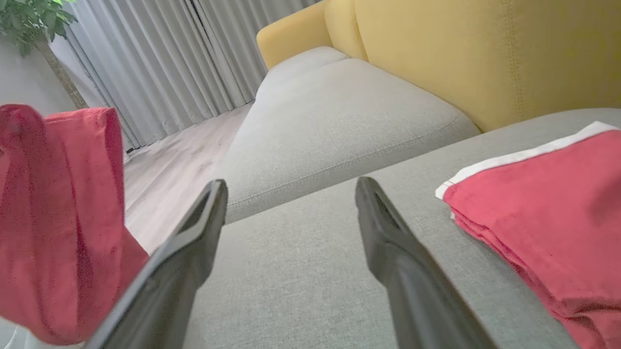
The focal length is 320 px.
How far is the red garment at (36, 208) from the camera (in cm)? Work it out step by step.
Real size ≈ 16.0 cm
Edge pixels: (14, 105), (66, 344)
Size in pixels = sqrt((66 - 14)^2 + (344 - 105)^2) = 245 px
Depth = focal length * real size / size in pixels = 320 * 16.0 / 245 = 20.9 cm
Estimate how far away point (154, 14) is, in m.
3.38
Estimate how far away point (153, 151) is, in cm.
332.4
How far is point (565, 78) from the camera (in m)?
0.46
